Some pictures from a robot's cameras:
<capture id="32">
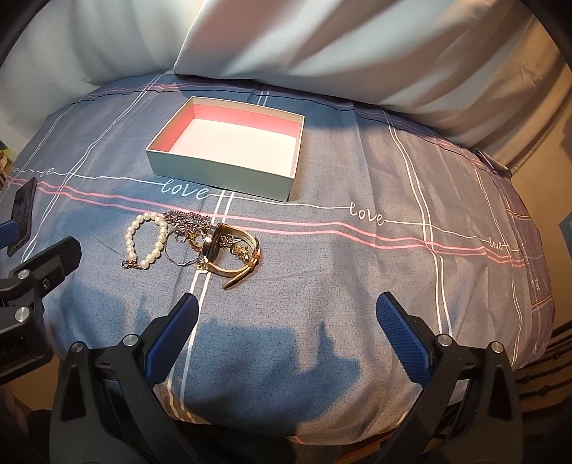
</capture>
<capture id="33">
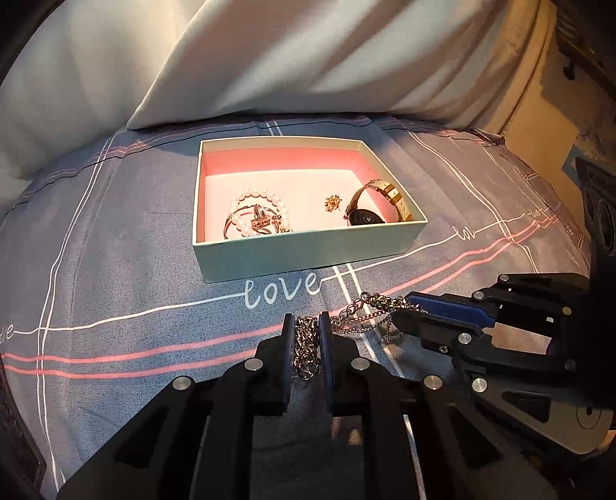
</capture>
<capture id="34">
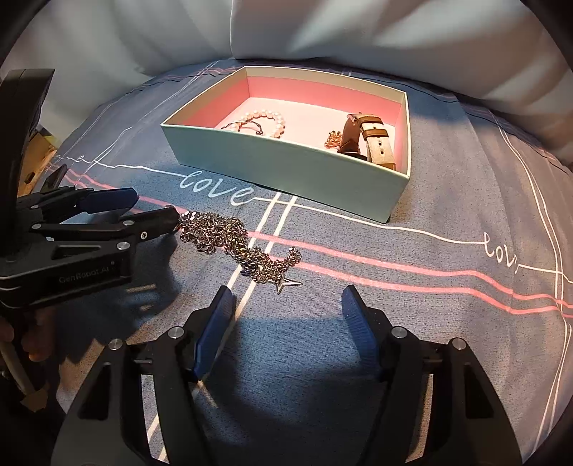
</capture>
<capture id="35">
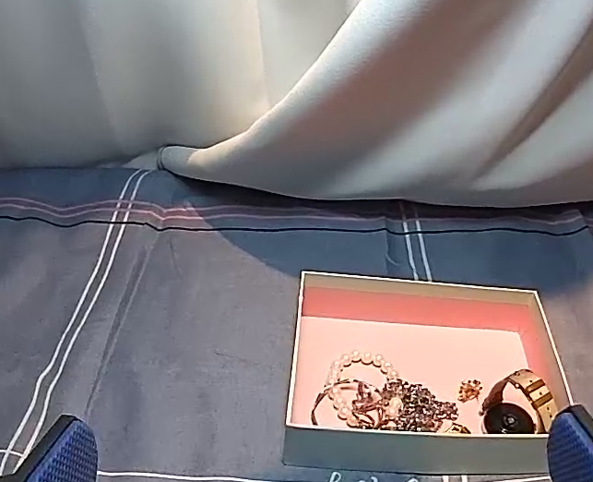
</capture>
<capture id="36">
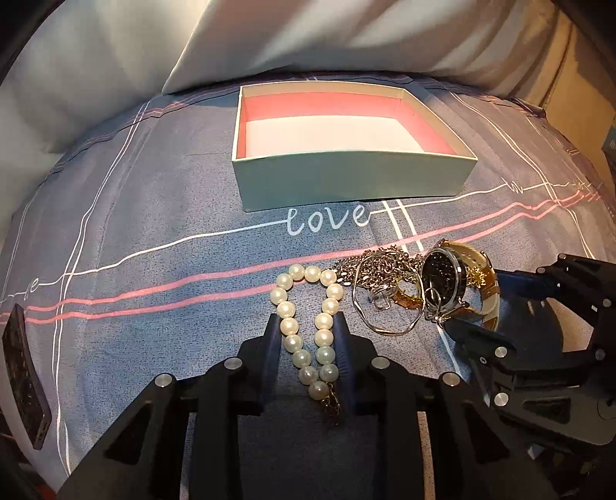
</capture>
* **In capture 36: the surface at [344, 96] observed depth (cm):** 23
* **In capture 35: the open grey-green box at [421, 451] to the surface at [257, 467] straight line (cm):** 11
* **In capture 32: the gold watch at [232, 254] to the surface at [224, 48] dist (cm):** 36
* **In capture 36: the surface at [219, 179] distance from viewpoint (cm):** 19
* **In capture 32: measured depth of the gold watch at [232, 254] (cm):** 24
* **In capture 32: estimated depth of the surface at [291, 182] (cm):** 26
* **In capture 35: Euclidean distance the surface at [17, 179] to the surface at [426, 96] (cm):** 50
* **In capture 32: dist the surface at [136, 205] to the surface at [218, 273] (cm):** 15
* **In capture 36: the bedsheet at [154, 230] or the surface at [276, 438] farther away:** bedsheet at [154, 230]
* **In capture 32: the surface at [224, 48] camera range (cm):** 29
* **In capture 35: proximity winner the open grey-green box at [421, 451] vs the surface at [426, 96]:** open grey-green box at [421, 451]
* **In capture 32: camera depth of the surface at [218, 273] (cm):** 22
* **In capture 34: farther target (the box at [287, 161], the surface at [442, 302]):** box at [287, 161]
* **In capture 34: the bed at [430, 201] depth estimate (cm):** 15
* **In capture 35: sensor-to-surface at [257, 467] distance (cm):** 36
